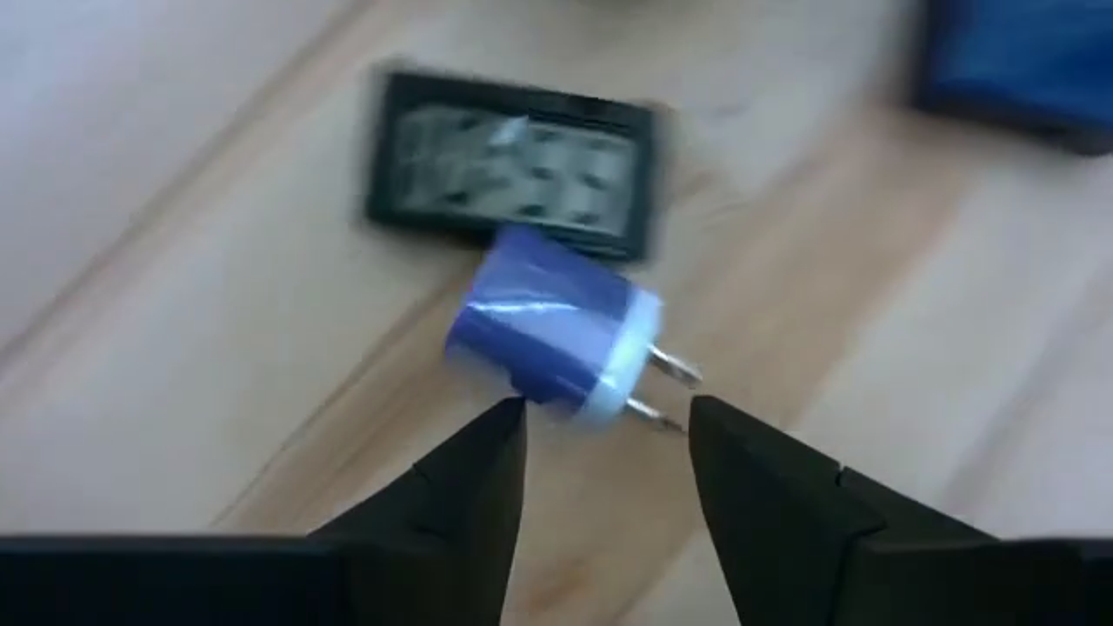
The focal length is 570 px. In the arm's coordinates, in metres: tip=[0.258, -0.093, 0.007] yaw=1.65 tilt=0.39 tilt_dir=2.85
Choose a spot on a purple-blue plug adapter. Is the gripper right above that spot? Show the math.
Purple-blue plug adapter: at (553, 338)
Going straight down, the gripper lands at: (613, 417)
Offset right in the picture: about -0.013 m
Offset up in the picture: about 0.016 m
Picture right, in the arm's axes = (cos(yaw), sin(yaw)) = (cos(1.65), sin(1.65)) = (-0.079, 0.997)
Picture up, in the arm's axes = (-sin(yaw), cos(yaw)) = (-0.997, -0.079)
Move = offset right * picture right + offset up * picture up = -0.013 * (-0.079, 0.997) + 0.016 * (-0.997, -0.079) = (-0.015, -0.014) m
Target = tip + move = (0.258, -0.093) + (-0.015, -0.014) = (0.243, -0.107) m
Length of the move = sqrt((-0.015)^2 + (-0.014)^2) = 0.021 m
Lined up (within 0.02 m)? 0.021 >= 0.02, so no
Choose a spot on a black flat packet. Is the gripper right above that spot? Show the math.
Black flat packet: at (513, 166)
Going straight down, the gripper lands at: (613, 417)
Offset right in the picture: about -0.019 m
Offset up in the picture: about 0.052 m
Picture right, in the arm's axes = (cos(yaw), sin(yaw)) = (cos(1.65), sin(1.65)) = (-0.079, 0.997)
Picture up, in the arm's axes = (-sin(yaw), cos(yaw)) = (-0.997, -0.079)
Move = offset right * picture right + offset up * picture up = -0.019 * (-0.079, 0.997) + 0.052 * (-0.997, -0.079) = (-0.050, -0.023) m
Target = tip + move = (0.258, -0.093) + (-0.050, -0.023) = (0.208, -0.116) m
Length of the move = sqrt((-0.050)^2 + (-0.023)^2) = 0.055 m
Lined up (within 0.02 m)? 0.055 >= 0.02, so no
